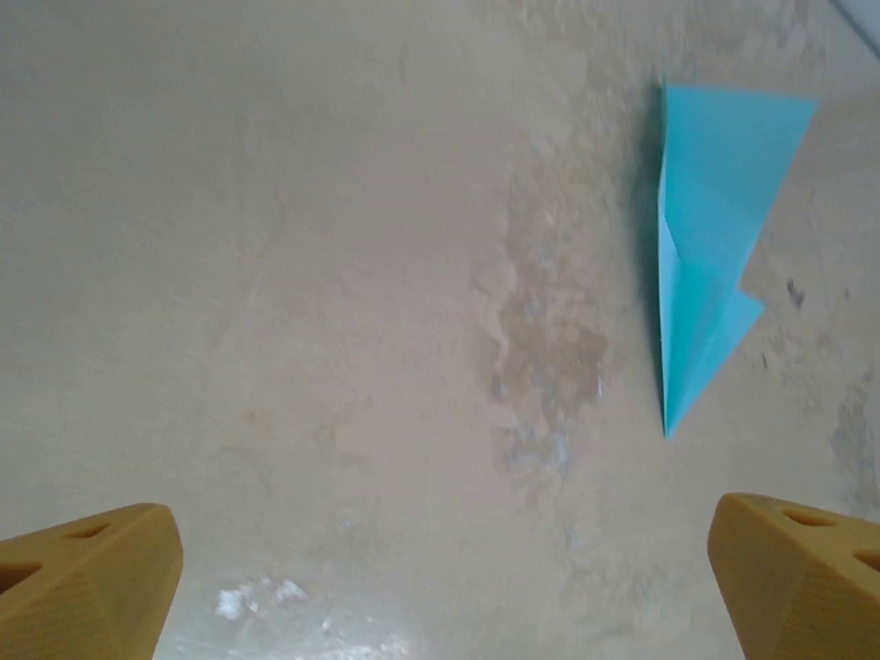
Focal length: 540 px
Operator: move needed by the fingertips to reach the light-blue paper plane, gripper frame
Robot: 0.165 m to the right, then 0.035 m up, then 0.246 m forward.
